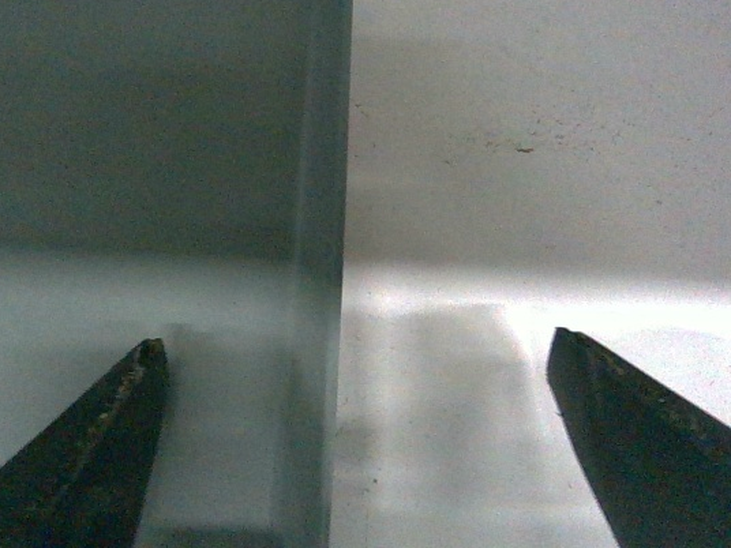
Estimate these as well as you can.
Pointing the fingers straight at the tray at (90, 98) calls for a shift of 0.06 metres to the left and 0.03 metres up.
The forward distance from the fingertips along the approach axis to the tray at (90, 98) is 0.06 metres.
